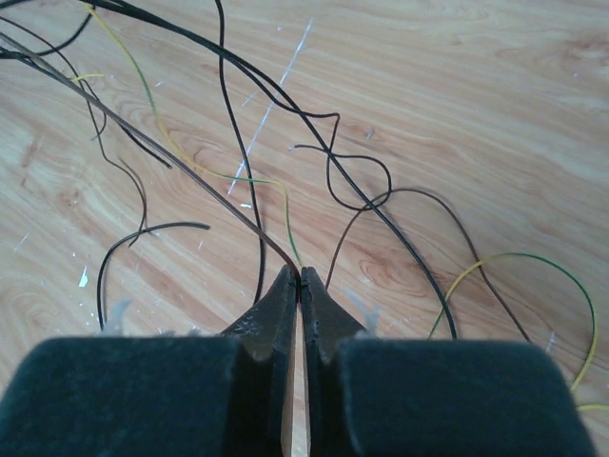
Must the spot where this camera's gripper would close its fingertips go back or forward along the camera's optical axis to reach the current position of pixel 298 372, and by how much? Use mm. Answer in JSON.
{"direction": "back", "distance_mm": 65}

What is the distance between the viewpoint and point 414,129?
0.853ft

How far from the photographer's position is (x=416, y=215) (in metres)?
0.24

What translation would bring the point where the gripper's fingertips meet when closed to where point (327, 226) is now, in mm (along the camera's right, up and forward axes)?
(25, 20, 112)

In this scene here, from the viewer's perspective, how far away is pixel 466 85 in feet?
0.84

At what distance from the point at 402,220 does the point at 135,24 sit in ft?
1.14

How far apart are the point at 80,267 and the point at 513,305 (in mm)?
334

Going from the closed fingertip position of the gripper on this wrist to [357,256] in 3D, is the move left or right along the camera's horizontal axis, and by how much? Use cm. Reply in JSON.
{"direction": "right", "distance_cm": 4.4}

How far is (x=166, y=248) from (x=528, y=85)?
0.29 m

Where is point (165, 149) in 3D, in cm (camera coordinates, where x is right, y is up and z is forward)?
(-12.0, 6.7, 32.5)

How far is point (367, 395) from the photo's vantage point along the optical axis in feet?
0.10

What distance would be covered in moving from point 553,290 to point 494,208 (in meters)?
0.06

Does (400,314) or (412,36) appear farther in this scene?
(412,36)

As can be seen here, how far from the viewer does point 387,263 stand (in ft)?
0.79

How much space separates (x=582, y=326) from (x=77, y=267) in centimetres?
37.1

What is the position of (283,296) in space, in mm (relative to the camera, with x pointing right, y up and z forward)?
(-5, -20, 107)

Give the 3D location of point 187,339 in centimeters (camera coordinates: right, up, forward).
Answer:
(-1.1, -1.1, 3.4)

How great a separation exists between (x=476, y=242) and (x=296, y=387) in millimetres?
177

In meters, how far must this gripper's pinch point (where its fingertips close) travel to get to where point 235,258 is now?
0.13

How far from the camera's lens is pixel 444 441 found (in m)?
0.03

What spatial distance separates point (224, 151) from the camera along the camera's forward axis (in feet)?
1.00

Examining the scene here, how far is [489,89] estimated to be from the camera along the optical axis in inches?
9.88

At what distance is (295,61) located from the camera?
30.8 centimetres

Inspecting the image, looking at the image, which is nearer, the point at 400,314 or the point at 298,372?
the point at 298,372

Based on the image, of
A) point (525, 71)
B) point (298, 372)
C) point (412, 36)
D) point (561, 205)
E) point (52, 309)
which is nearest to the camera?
point (298, 372)

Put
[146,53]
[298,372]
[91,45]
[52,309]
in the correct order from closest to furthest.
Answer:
[298,372] < [52,309] < [146,53] < [91,45]

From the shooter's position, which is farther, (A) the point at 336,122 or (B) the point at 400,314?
(A) the point at 336,122
